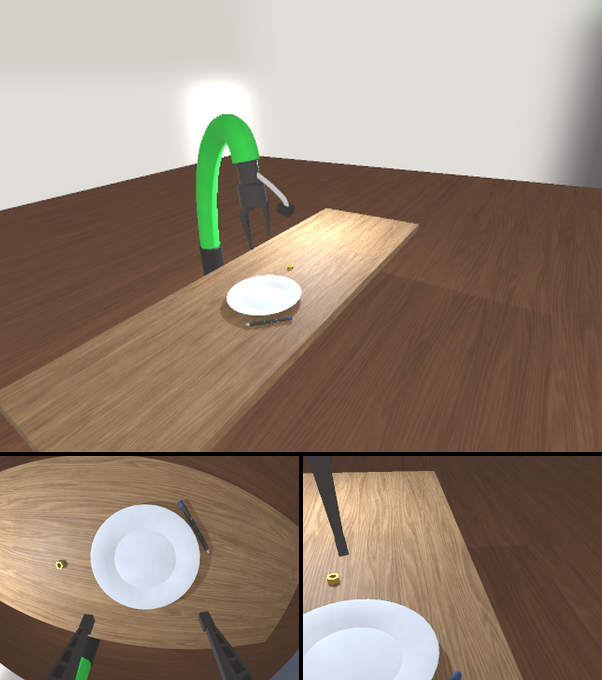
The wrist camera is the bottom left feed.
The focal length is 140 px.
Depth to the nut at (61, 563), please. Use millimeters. About 296 mm from the camera.
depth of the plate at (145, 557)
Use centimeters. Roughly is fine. About 30 cm.
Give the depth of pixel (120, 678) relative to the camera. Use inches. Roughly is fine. The camera is 59 in from pixel (120, 678).
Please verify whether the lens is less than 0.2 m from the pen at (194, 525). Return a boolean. false
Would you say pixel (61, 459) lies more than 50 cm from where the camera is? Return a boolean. false
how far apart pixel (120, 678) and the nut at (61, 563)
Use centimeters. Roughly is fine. About 192 cm.
